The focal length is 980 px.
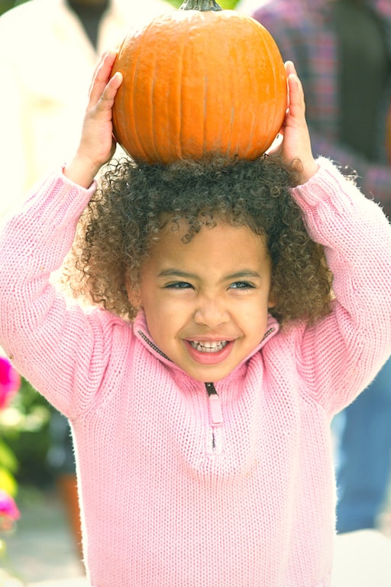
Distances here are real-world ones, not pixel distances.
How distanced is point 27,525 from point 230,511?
3337 mm

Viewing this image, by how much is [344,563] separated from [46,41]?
251cm

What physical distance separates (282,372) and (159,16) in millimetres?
867

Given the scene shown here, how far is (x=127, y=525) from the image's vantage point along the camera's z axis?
2281mm

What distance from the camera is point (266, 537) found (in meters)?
2.28

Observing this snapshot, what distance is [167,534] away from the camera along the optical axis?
2.25 metres

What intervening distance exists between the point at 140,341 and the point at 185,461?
0.31 m

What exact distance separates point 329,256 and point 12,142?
224 cm

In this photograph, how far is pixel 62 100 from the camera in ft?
13.5

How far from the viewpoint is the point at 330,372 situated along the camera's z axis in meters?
2.33

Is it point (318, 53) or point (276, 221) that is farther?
point (318, 53)

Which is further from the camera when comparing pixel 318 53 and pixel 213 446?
pixel 318 53

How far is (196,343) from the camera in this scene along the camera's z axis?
2.23 meters

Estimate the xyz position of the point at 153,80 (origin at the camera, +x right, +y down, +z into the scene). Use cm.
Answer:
(-9, -46, 212)

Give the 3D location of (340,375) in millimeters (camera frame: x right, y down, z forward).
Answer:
(344, 195, 2318)

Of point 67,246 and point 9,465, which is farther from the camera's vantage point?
point 9,465

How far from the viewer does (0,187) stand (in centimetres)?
413

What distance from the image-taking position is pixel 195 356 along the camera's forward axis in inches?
87.8

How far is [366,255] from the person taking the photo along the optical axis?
2.22 m

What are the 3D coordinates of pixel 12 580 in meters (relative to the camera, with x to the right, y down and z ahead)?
(-0.74, 1.17, 4.00)

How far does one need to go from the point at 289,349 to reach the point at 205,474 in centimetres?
38
